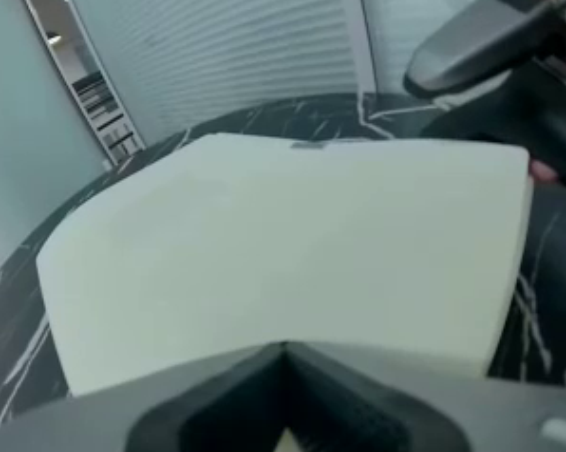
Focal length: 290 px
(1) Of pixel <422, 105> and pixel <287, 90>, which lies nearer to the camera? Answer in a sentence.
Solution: Pixel <422, 105> is nearer the lens.
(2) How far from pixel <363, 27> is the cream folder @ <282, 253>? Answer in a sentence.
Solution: It comes to 44.3 cm.
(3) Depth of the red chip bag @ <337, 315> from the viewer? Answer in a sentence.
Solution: There isn't a red chip bag in this view.
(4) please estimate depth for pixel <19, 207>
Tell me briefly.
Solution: Depth: 141.4 cm.
